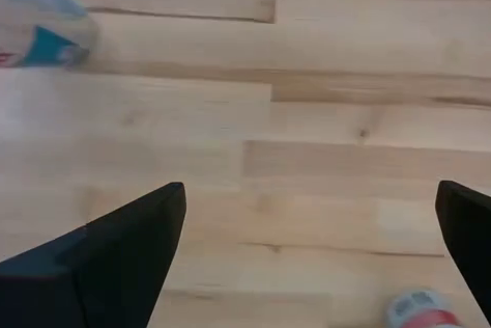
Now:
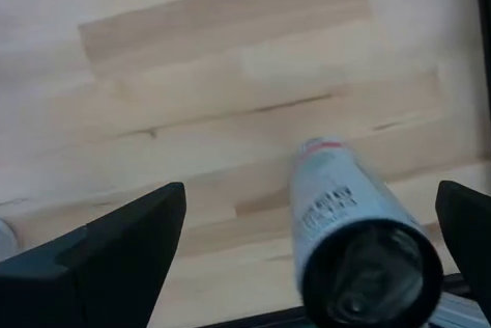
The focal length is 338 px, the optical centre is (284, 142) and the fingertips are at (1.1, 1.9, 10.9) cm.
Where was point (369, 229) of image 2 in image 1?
out of view
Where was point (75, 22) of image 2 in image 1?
[243, 137]
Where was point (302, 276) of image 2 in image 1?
out of view
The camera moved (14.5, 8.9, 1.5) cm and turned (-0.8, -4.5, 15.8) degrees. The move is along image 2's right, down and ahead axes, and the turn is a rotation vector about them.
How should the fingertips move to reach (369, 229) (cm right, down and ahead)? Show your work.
In image 1: out of view, so can't triangulate
Depth by eye: about 12.8 cm
Right of the camera = (x - centre x) * depth / focal length = (369 - 284) * 12.8 / 338 = 3.2 cm
Down from the camera = (y - centre y) * depth / focal length = (229 - 142) * 12.8 / 338 = 3.3 cm
Offset = (right, down, depth) - fingertips = (3.2, 3.3, 12.8) - (1.1, 1.9, 10.9) = (2.1, 1.4, 1.9) cm
Between the fingers? no
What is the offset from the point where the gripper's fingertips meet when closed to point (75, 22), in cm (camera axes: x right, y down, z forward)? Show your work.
In image 1: (243, 137)
Lens distortion: small
With the camera's turn undone = (243, 137) rotated by (0.8, 4.5, -15.8) degrees = (269, 140)
Shift in x = 269 - 75 = 194 px
Pixels from centre = 269 - 284 = -15 px
Depth = (focal length * move right - pixels from centre * move ahead) / shift = (338 * 14.5 - (-15) * 1.5) / 194 = (4901 - (-22.5)) / 194 = 4923.5 / 194 = 25.4 cm
Right of the camera: about -16.0 cm
Down from the camera: about -9.1 cm
Offset = (right, down, depth) - fingertips = (-16.0, -9.1, 25.4) - (1.1, 1.9, 10.9) = (-17.1, -11.0, 14.5) cm
Between the fingers? no
